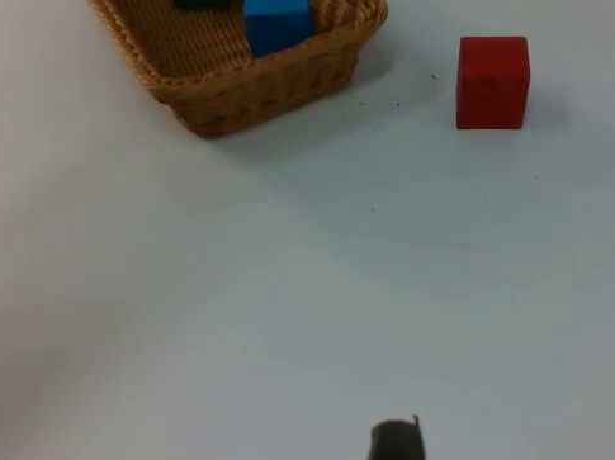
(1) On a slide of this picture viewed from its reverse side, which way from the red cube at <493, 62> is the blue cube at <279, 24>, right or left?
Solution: Right
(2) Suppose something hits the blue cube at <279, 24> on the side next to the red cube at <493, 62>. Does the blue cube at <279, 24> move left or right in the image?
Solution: Left
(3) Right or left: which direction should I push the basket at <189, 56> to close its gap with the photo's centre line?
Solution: Right
